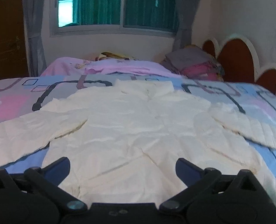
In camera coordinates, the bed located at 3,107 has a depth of 420 millimeters.
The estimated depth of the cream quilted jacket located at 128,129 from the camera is 386 millimeters.
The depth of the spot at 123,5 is 1687 millimeters.
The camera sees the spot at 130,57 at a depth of 1737 millimeters.
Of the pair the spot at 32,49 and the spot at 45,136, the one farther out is the spot at 32,49.
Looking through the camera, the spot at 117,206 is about 58 millimeters away.
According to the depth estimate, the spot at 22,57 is 1586 millimeters from the camera.
